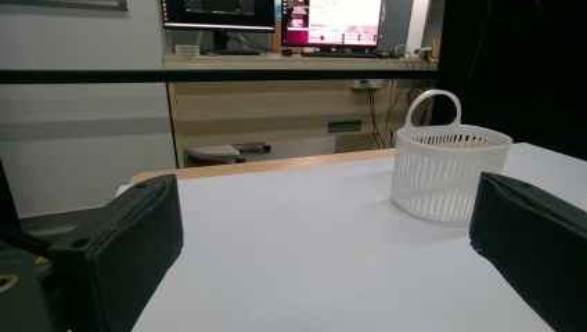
Prompt: What's the depth to the spot at (154,313) (m)?
Response: 0.22 m

Prompt: Tell me the depth offset from the spot at (385,78) to the spot at (327,58). Report lengths in m.
Response: 0.26 m

Prompt: Estimate how far from the lens the spot at (3,198) is. Report lengths in m.
Response: 1.00 m

Prompt: need distance the spot at (290,53) to the spot at (154,313)
Report lengths in m.
Response: 1.64 m

Prompt: am i right that the spot at (303,29) is further from camera than the spot at (515,22)
Answer yes or no.
Response: yes

Prompt: I need to know if the spot at (290,53) is closer than 3 m to the camera. Answer yes or no.
Response: yes

